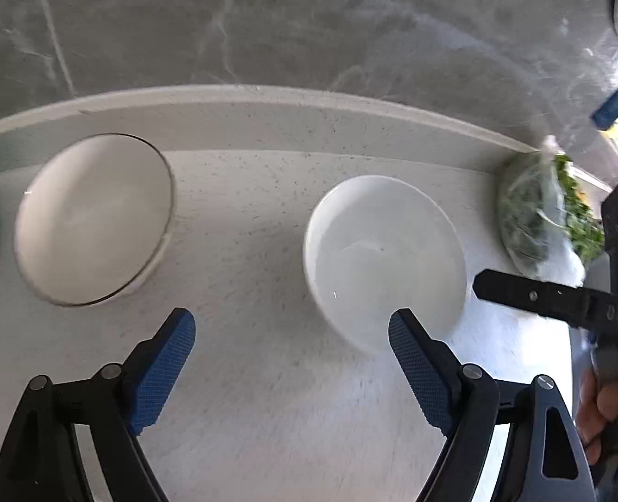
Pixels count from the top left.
deeper object, the surface at [522, 325] vs the surface at [108, 66]	surface at [522, 325]
the surface at [108, 66] to the surface at [101, 173] straight line (centimetres)	10.2
distance from the surface at [348, 173] to the surface at [203, 86] (centimetres)	15.2
the surface at [147, 286] observed depth (centimetres)	16.6
